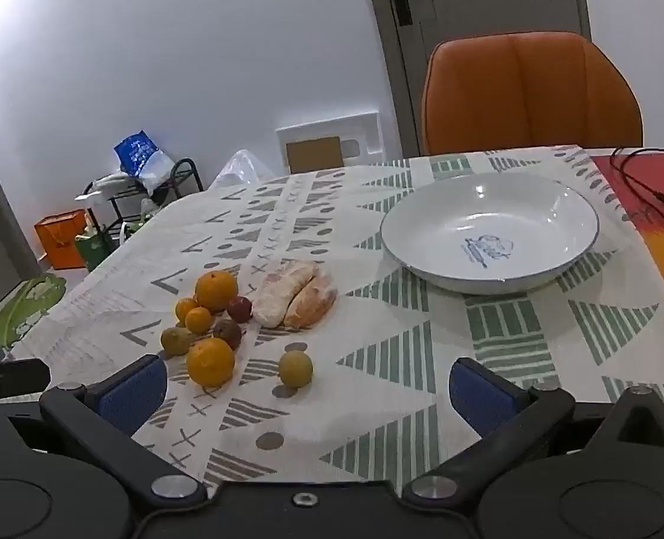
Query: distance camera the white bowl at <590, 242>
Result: In camera coordinates, the white bowl at <590, 242> has a depth of 31.3 centimetres.
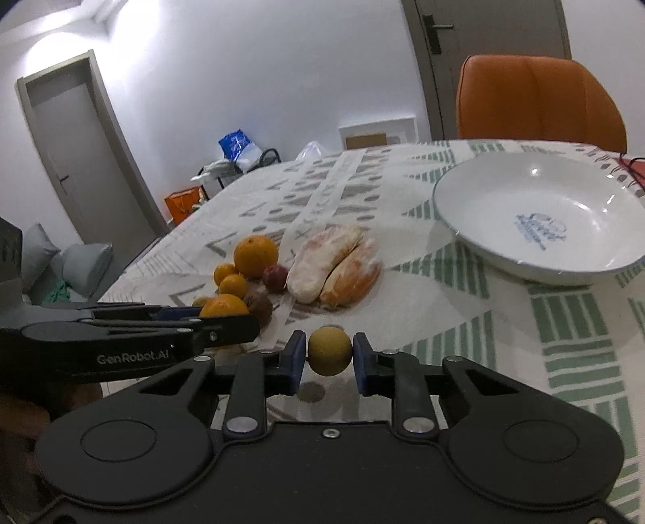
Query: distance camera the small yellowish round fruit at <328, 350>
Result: In camera coordinates, the small yellowish round fruit at <328, 350> has a depth of 12.4 centimetres.
